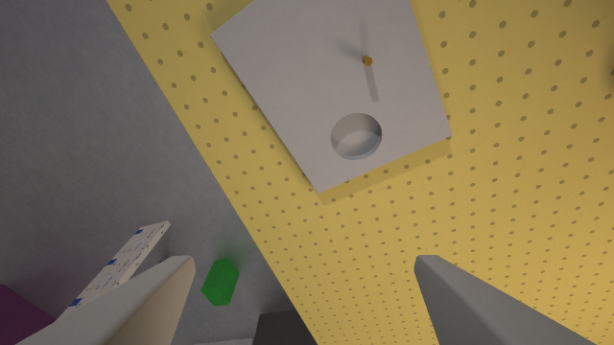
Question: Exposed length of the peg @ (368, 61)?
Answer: 1.4 cm

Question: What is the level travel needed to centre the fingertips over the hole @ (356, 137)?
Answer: 4.0 cm

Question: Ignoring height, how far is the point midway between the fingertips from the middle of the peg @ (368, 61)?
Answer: 6.1 cm

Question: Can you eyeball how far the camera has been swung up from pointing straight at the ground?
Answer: 31 deg

